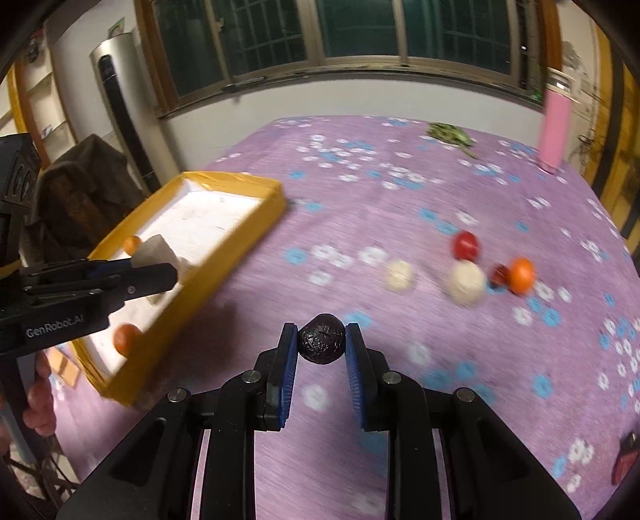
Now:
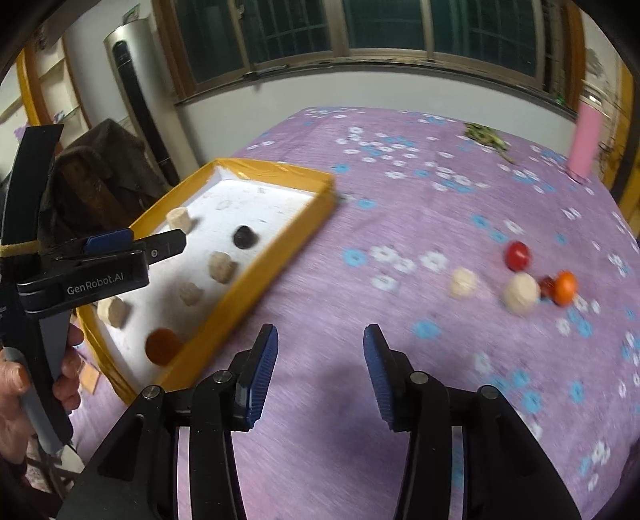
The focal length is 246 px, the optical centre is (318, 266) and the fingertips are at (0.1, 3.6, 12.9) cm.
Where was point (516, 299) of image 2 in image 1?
[457, 289]
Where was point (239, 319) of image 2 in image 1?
[191, 314]
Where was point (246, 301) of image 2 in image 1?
[198, 299]
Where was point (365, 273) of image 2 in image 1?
[303, 270]
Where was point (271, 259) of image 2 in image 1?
[220, 261]
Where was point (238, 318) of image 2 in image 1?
[190, 314]
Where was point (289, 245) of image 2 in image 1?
[237, 248]
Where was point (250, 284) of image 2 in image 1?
[202, 284]
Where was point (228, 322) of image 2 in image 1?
[182, 318]
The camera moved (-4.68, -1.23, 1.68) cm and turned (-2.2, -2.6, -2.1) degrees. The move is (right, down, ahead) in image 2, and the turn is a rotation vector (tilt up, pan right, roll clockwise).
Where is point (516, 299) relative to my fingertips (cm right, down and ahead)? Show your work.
Match in image 1: (457, 289)
Lens distortion: too large to triangulate
Depth ≈ 15.8 cm
Right of the camera ≈ 16.9 cm
Down from the camera ≈ 2.8 cm
Offset = (right, down, depth) - fingertips = (16.9, 2.8, 15.8) - (0.1, 3.6, 12.9) = (16.8, -0.8, 2.9) cm
Is that point where the fingertips would close? no
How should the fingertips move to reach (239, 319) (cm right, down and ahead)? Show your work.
Match in image 1: (191, 314)
Lens distortion: too large to triangulate
Depth ≈ 20.3 cm
Right of the camera ≈ -6.8 cm
Down from the camera ≈ 4.5 cm
Offset = (right, down, depth) - fingertips = (-6.8, 4.5, 20.3) - (0.1, 3.6, 12.9) = (-6.9, 0.9, 7.4) cm
Is that point where the fingertips would close? no
